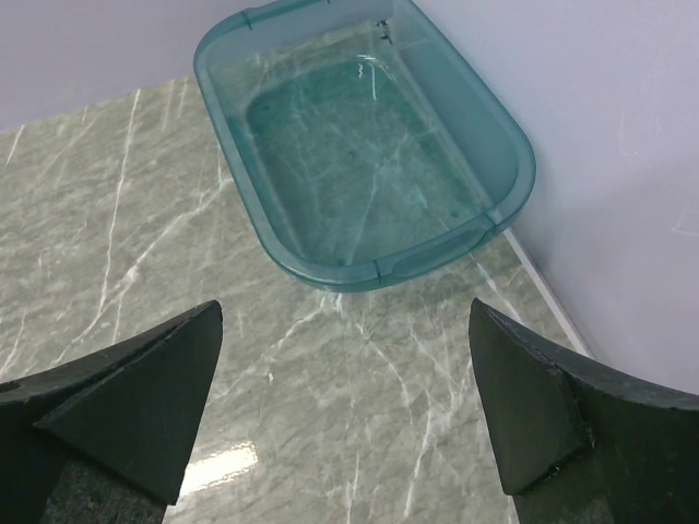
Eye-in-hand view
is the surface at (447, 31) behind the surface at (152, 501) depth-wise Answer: yes
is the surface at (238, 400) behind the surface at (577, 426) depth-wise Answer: yes
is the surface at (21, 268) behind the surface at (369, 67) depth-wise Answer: no
